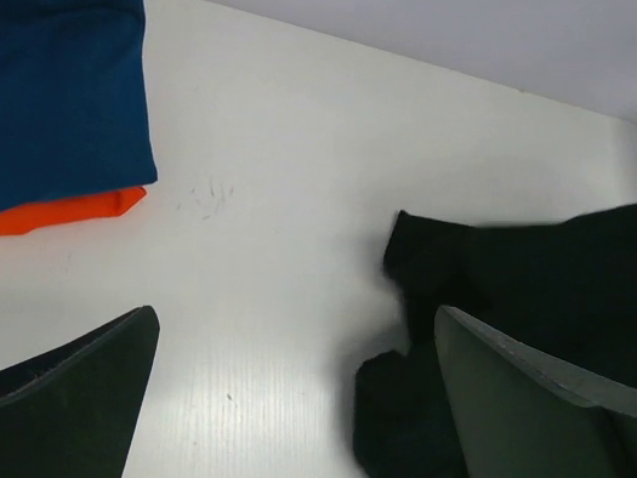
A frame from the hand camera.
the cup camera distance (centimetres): No cup in this image.
